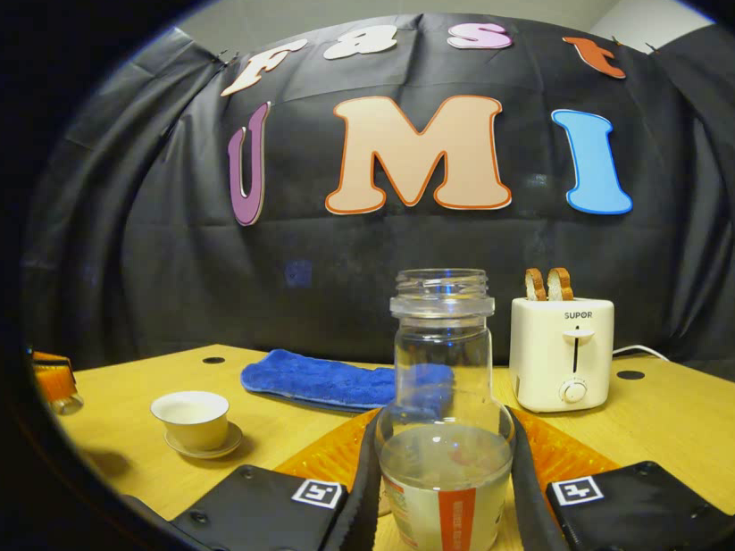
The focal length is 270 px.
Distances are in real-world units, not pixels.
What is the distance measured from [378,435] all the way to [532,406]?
0.923 feet

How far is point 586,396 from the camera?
0.231m

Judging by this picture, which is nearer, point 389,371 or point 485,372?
point 485,372

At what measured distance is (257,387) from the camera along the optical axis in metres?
0.385

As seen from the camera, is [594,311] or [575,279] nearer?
[594,311]

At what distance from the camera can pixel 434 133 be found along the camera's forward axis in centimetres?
47.1

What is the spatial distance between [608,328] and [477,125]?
0.500 meters

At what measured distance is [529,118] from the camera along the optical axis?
0.408 metres

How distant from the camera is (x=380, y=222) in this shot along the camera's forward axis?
521mm

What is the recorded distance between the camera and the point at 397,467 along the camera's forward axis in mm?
81

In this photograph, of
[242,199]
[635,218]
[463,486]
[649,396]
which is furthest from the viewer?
[242,199]

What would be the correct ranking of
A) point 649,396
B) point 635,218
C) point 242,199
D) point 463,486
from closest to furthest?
point 463,486, point 649,396, point 635,218, point 242,199

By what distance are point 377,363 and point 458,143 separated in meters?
0.550

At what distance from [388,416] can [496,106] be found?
64.6 centimetres

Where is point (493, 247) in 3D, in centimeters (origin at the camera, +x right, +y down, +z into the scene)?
(22.9, -6.3, 46.2)

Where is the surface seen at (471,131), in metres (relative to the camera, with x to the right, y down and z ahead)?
(0.180, -0.347, 0.450)

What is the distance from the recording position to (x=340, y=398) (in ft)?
1.106

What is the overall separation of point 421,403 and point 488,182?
489mm

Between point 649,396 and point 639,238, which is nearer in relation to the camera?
point 649,396

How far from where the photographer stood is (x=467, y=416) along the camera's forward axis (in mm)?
86

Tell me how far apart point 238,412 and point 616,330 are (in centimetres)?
75.5

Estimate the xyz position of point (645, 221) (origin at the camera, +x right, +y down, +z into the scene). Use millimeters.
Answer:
(591, -172, 340)

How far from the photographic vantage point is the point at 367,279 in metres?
0.539
